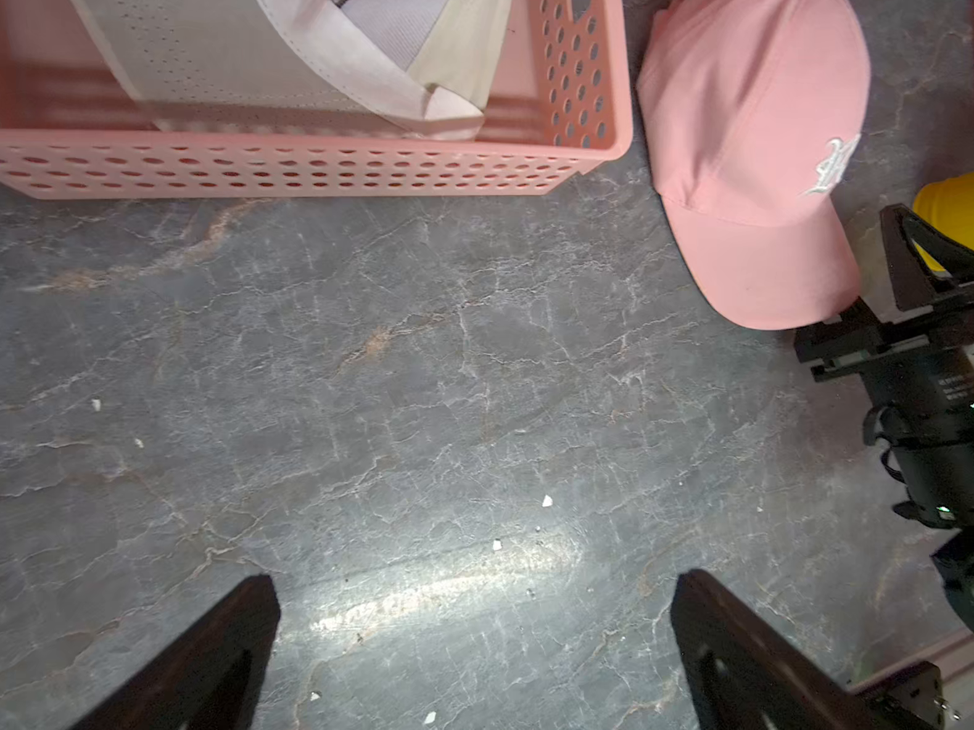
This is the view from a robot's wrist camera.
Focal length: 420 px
- If the photo were flipped horizontally, which side would the pink basket at column 8, row 102 be on, right or left?
- Right.
- During a left-to-right gripper sweep in the camera's view, is the cap at column 753, row 84 reached before or after the gripper's present spot?
- After.
